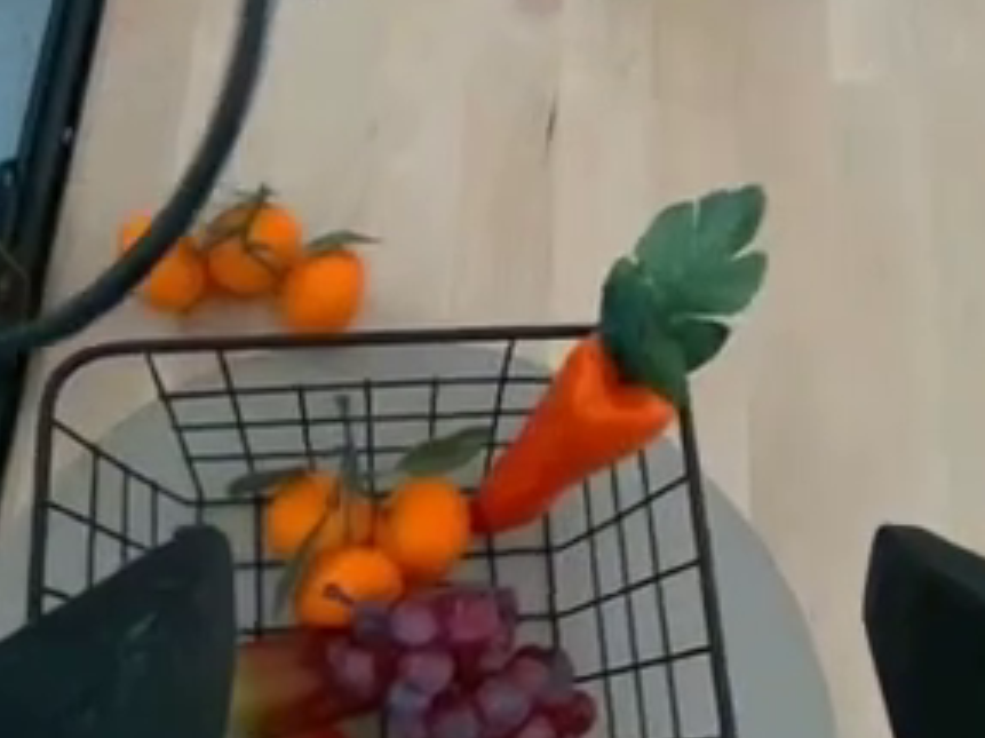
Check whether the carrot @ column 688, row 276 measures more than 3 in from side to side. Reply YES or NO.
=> NO
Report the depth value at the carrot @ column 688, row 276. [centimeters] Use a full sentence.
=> The distance from the camera to the carrot @ column 688, row 276 is 35.5 cm.
